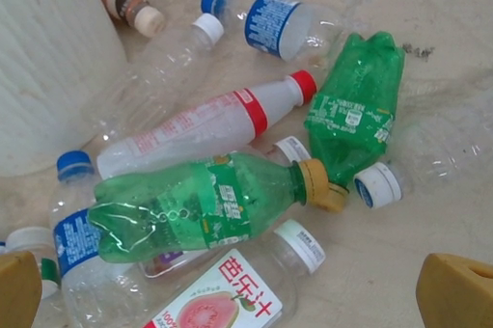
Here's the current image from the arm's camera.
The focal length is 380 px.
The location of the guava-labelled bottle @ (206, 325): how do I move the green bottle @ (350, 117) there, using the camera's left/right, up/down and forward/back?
left by 11.5 cm, down by 14.0 cm, back by 6.3 cm
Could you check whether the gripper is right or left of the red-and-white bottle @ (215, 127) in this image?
right
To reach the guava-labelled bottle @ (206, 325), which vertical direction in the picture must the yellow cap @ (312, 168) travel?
down
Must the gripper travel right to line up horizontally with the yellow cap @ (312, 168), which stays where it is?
yes
